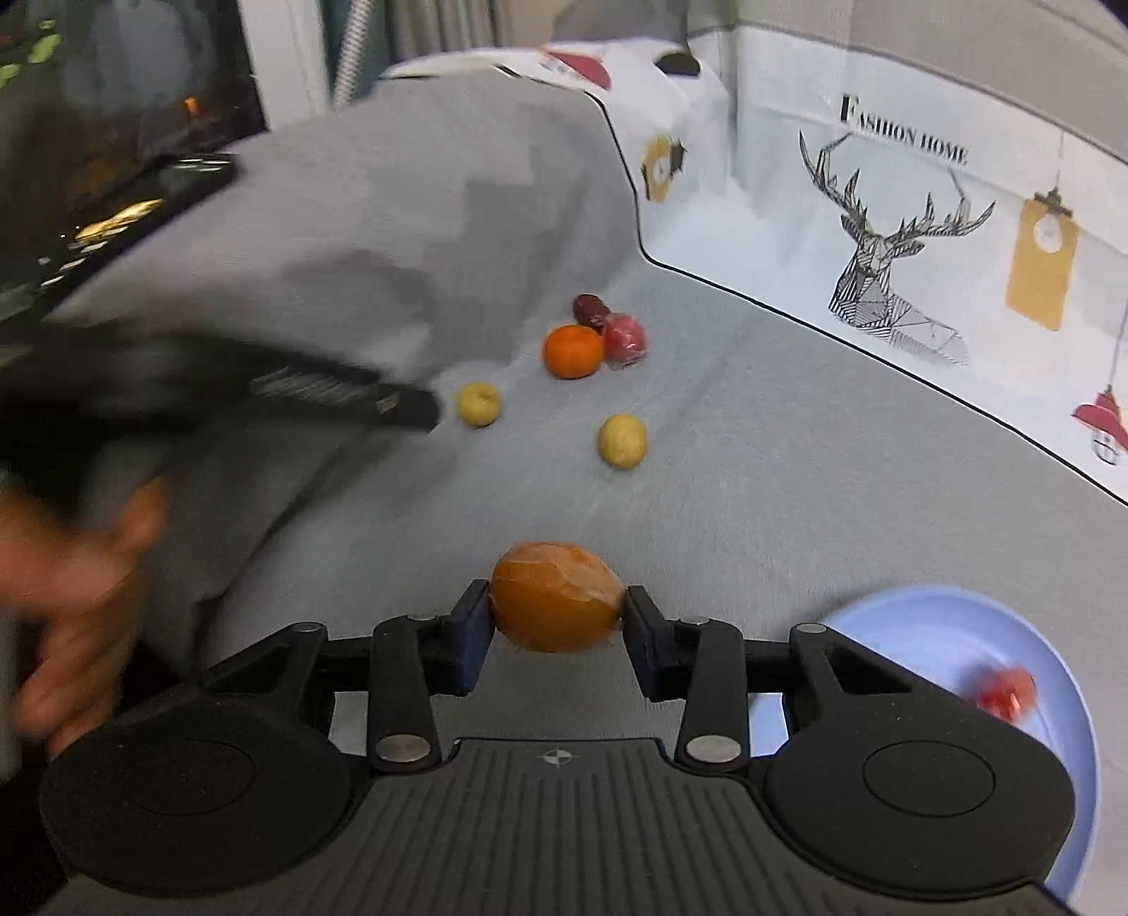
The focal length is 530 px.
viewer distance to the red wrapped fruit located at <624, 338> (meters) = 0.318
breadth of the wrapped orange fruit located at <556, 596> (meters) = 0.033
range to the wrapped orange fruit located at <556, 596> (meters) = 0.127
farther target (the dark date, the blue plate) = dark date
